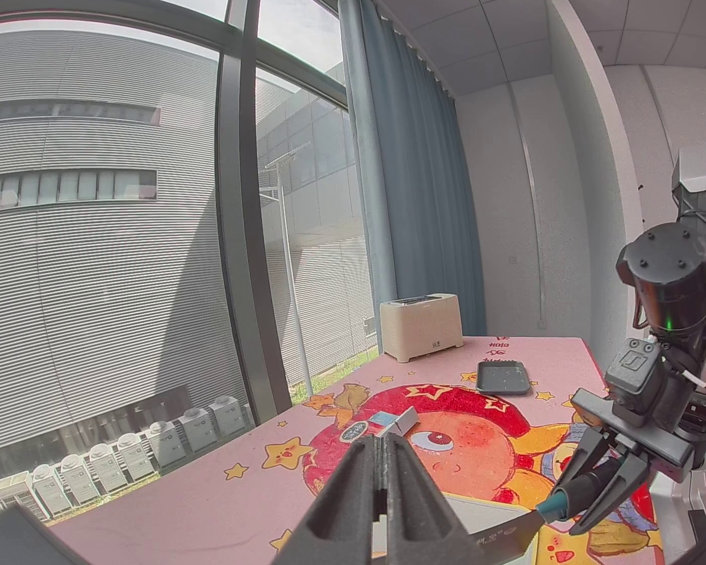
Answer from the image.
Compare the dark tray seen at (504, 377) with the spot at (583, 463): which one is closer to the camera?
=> The spot at (583, 463)
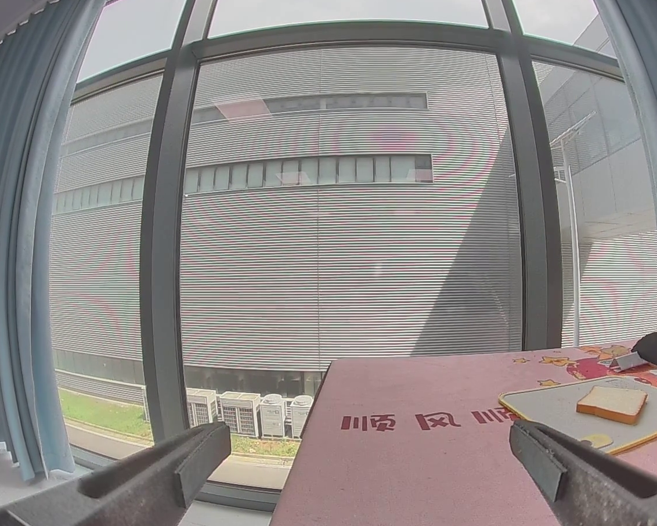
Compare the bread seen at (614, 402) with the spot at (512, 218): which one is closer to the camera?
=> The bread seen at (614, 402)
